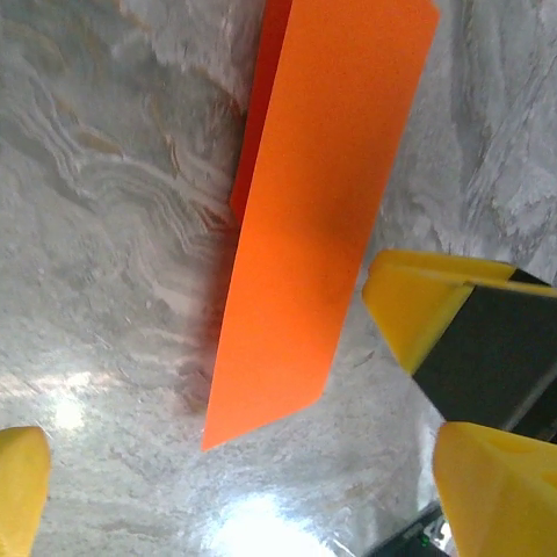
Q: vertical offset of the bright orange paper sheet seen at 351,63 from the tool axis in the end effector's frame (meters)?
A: Should be 0.072 m up.
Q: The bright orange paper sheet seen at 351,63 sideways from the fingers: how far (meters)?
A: Roughly 0.044 m to the right.
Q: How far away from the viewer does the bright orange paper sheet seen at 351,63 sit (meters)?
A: 0.176 m.
